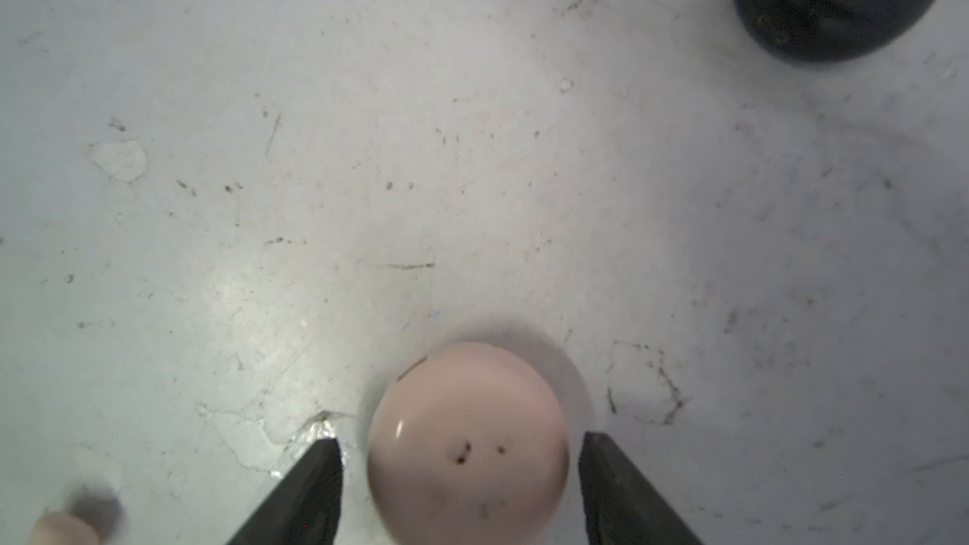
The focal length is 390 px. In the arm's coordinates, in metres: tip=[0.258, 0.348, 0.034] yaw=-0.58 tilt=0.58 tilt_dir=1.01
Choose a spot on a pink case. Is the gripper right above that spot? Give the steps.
Pink case: at (467, 482)
Going straight down, the gripper lands at: (458, 459)
Offset right in the picture ≈ 0.002 m
Offset up in the picture ≈ -0.003 m
Picture right, in the arm's axes = (cos(yaw), sin(yaw)) = (cos(-0.58), sin(-0.58)) = (0.836, -0.548)
Picture up, in the arm's axes = (-sin(yaw), cos(yaw)) = (0.548, 0.836)
Move = offset right × picture right + offset up × picture up = 0.002 × (0.836, -0.548) + (-0.003) × (0.548, 0.836) = (0.000, -0.004) m
New position = tip + move = (0.258, 0.348) + (0.000, -0.004) = (0.258, 0.344) m
Length of the move = √(0.000² + (-0.004)²) = 0.004 m
Lined up (within 0.02 m)? 0.004 < 0.02, so yes
